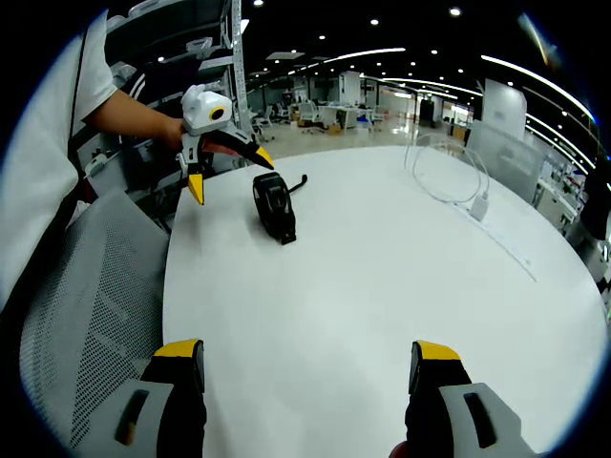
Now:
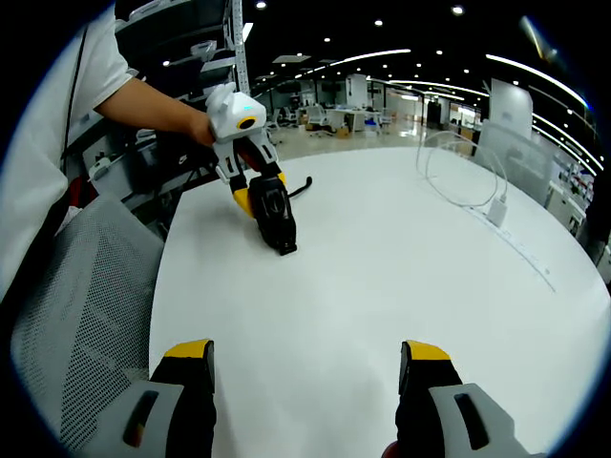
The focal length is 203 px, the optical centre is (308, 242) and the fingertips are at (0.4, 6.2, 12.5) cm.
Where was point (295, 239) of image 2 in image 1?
[295, 230]
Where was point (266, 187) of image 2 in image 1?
[269, 184]
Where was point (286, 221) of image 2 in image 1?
[287, 215]
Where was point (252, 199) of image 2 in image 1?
[256, 195]
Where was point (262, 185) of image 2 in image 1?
[265, 182]
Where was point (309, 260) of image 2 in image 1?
[307, 250]
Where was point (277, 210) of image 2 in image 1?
[280, 205]
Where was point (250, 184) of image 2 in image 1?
[254, 181]
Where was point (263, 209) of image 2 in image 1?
[266, 204]
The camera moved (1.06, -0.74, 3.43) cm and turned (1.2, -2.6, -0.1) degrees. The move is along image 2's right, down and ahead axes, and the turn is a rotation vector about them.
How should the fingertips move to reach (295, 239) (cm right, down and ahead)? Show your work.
Match in image 1: (295, 230)
Lens distortion: small
Without the rotation = (295, 230) rotated by (-1.2, 2.6, 0.1) degrees = (304, 234)
Disparity in x = 304 − 295 = 9 px, too small to triangulate
Depth ≈ 26.6 cm
Right of the camera = (x − centre x) × depth / focal length = (295 − 308) × 26.6 / 203 = -1.7 cm
Down from the camera = (y − centre y) × depth / focal length = (239 − 242) × 26.6 / 203 = -0.4 cm
From the fingertips = (right, down, depth) − fingertips = (-1.7, -0.4, 26.6) − (0.4, 6.2, 12.5) = (-2.1, -6.6, 14.1) cm
If I closed now, would that point be between the fingertips? no
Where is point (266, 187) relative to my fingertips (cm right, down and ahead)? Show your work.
Match in image 1: (269, 184)
Lens distortion: small
Without the rotation = (269, 184) rotated by (-1.2, 2.6, 0.1) degrees = (279, 189)
Disparity in x = 279 − 266 = 13 px
Pixels from centre = 279 − 308 = -29 px
Depth = (focal length × move right − pixels from centre × move ahead) / disparity = (203 × 1.06 − (-29) × 3.43) / 13 = (215.18 − (-99.47)) / 13 = 314.65 / 13 = 24.2 cm
Right of the camera ≈ -5.2 cm
Down from the camera ≈ -6.9 cm
From the fingertips = (right, down, depth) − fingertips = (-5.2, -6.9, 24.2) − (0.4, 6.2, 12.5) = (-5.6, -13.1, 11.7) cm
If I closed now, would that point be between the fingertips? no
